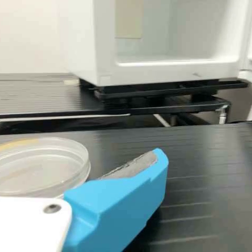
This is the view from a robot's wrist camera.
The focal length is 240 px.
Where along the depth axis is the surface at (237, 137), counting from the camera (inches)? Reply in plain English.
The distance from the camera to the surface at (237, 137) is 11.1 inches.
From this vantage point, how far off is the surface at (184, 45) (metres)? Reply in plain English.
The surface at (184, 45) is at a depth of 0.646 metres.
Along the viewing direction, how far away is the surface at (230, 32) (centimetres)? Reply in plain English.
The surface at (230, 32) appears at a camera distance of 49.2 centimetres.
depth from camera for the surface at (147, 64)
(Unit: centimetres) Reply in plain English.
The depth of the surface at (147, 64) is 40.9 centimetres.
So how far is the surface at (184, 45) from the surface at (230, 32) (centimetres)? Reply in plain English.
The straight-line distance between the surface at (184, 45) and the surface at (230, 32) is 16.6 centimetres.
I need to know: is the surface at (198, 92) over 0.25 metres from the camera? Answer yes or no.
Yes.
